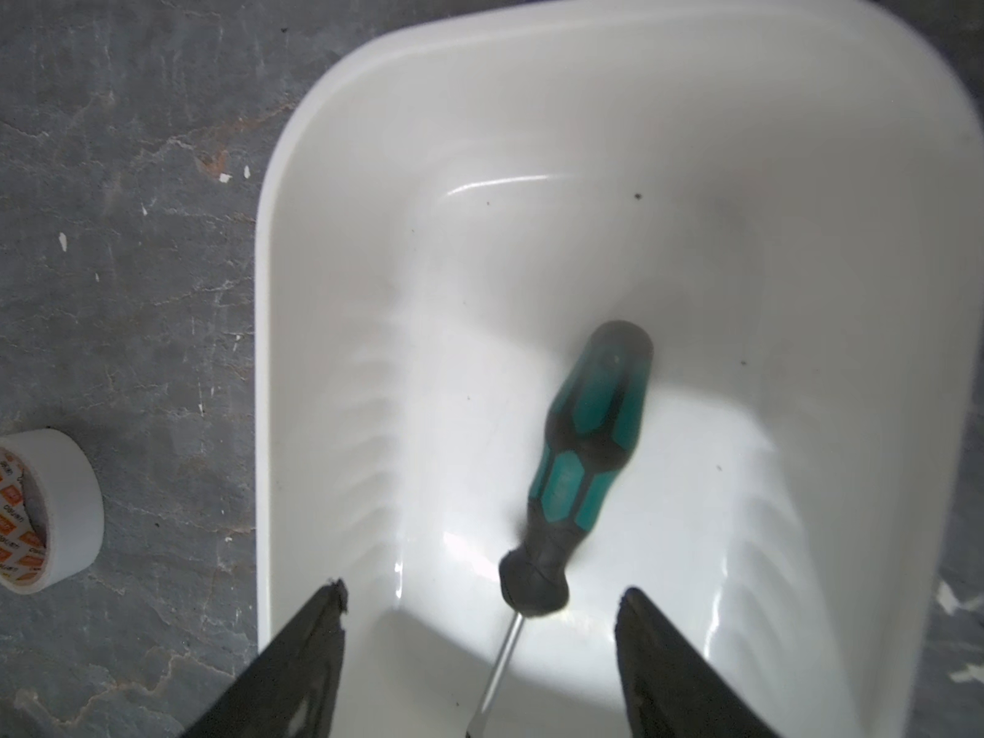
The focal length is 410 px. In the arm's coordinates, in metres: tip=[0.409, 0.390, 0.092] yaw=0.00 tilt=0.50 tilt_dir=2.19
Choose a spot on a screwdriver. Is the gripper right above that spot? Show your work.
Screwdriver: at (581, 459)
Where the gripper would land: (538, 519)
Error right in the image ≈ 0.015 m
Error up in the image ≈ 0.021 m
Image right, in the arm's axes = (cos(yaw), sin(yaw)) = (cos(0.00), sin(0.00)) = (1.000, 0.000)
Image up, in the arm's axes = (-sin(yaw), cos(yaw)) = (0.000, 1.000)
Move = error right · image right + error up · image up = 0.015 · (1.000, 0.000) + 0.021 · (0.000, 1.000) = (0.015, 0.021) m
Target = tip + move = (0.409, 0.390) + (0.015, 0.021) = (0.424, 0.411) m
Distance to move = √(0.015² + 0.021²) = 0.026 m
Lined up (within 0.02 m)? 0.026 ≥ 0.02, so no
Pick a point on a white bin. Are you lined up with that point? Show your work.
White bin: at (331, 288)
Where the gripper would land: (538, 519)
Error right in the image ≈ -0.063 m
Error up in the image ≈ 0.072 m
Image right, in the arm's axes = (cos(yaw), sin(yaw)) = (cos(0.00), sin(0.00)) = (1.000, 0.000)
Image up, in the arm's axes = (-sin(yaw), cos(yaw)) = (0.000, 1.000)
Move = error right · image right + error up · image up = -0.063 · (1.000, 0.000) + 0.072 · (0.000, 1.000) = (-0.063, 0.072) m
Target = tip + move = (0.409, 0.390) + (-0.063, 0.072) = (0.346, 0.462) m
Distance to move = √((-0.063)² + 0.072²) = 0.096 m
Lined up (within 0.02 m)? 0.096 ≥ 0.02, so no
